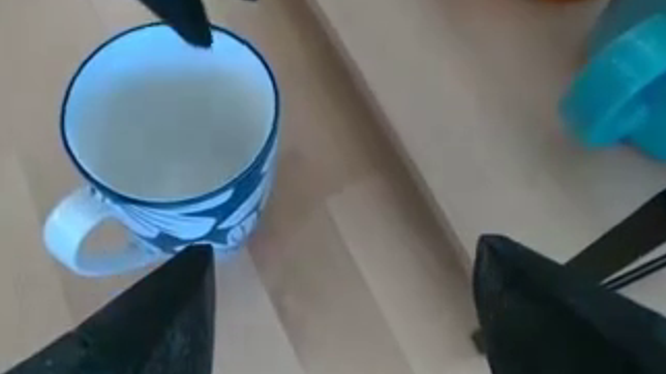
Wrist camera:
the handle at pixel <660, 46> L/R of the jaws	Right
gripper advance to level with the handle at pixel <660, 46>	164 millimeters
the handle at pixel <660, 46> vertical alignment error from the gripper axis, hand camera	9 millimeters up
